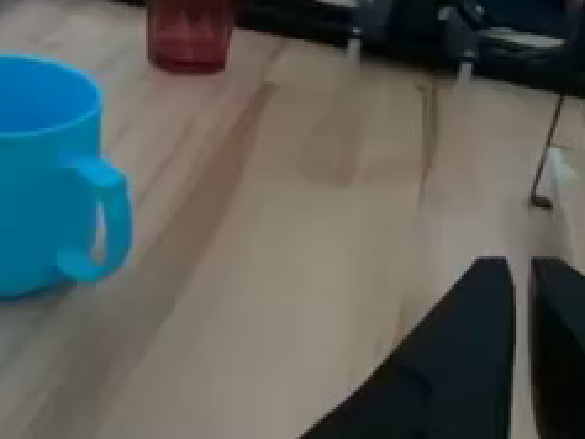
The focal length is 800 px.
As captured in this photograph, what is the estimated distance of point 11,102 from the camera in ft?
1.38

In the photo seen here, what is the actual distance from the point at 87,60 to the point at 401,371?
62.1cm

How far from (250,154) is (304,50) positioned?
21.4 cm

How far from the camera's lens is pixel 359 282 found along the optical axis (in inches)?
17.43

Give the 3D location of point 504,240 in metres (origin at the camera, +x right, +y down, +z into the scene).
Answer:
(0.134, 0.014, 0.491)

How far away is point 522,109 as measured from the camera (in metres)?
0.68

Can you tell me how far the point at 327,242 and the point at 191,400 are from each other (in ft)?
0.46

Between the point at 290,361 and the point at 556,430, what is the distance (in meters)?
0.30

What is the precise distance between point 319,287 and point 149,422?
0.398 ft

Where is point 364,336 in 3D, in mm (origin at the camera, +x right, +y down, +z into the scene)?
(37, 58, 405)

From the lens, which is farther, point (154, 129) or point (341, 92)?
point (341, 92)

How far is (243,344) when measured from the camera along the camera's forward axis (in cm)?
39.4

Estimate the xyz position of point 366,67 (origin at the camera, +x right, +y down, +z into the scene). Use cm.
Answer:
(6.8, -13.7, 71.6)

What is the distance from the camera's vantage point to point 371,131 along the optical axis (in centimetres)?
60.4

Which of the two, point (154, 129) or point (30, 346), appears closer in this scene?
point (30, 346)

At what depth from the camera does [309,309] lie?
1.374 feet

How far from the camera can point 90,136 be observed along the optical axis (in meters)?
0.38

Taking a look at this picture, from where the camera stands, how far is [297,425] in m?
0.35

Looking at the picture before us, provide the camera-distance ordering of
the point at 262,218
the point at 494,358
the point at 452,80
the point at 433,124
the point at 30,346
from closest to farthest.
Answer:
the point at 494,358, the point at 30,346, the point at 262,218, the point at 433,124, the point at 452,80

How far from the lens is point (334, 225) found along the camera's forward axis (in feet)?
1.60

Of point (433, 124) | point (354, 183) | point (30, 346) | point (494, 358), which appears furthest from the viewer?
point (433, 124)

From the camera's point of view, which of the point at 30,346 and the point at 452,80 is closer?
the point at 30,346

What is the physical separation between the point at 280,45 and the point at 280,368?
0.42 metres
